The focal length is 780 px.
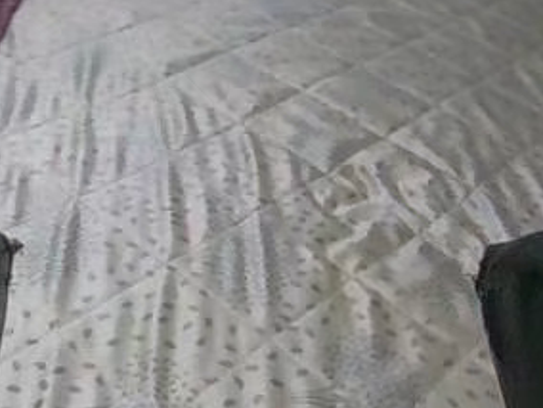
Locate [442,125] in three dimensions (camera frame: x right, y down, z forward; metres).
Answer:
(0.161, -0.074, 0.763)

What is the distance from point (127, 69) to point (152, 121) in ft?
0.28

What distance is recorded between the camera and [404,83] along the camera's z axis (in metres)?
0.82

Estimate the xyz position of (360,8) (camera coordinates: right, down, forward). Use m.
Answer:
(0.103, -0.229, 0.935)

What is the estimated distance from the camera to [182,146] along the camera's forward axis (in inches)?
25.55

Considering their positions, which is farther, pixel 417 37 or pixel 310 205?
pixel 417 37

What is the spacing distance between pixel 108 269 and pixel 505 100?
493mm

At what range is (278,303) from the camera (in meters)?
0.53

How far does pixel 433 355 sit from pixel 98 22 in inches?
18.69

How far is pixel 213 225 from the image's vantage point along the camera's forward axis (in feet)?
1.90

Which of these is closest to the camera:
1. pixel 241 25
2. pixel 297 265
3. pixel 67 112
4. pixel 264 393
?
pixel 264 393

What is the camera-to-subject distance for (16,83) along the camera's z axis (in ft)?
2.19

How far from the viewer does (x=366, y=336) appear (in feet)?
1.73

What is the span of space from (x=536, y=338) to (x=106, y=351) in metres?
0.40

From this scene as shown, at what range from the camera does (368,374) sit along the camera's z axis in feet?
1.64

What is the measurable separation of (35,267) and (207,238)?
127 mm

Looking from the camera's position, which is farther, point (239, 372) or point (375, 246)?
point (375, 246)

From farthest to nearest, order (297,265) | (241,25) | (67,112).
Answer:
(241,25)
(67,112)
(297,265)

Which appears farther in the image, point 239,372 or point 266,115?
point 266,115

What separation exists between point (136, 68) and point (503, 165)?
0.35 meters

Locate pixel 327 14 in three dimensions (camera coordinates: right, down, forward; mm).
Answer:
(63, -215, 904)

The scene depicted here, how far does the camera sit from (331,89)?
775 mm

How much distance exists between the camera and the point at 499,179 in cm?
71.3
